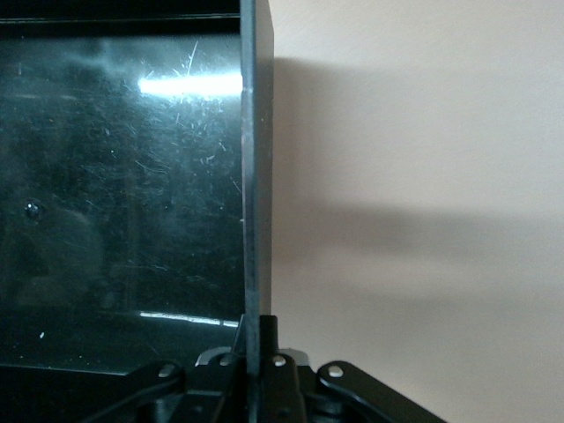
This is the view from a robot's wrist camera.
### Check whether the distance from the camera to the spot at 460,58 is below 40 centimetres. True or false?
true

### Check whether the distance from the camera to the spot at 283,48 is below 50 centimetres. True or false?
true

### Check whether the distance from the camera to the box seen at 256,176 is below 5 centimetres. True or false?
false

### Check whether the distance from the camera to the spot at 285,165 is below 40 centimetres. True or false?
true

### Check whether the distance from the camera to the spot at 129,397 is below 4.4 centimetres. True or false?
false

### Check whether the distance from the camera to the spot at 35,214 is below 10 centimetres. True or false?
false

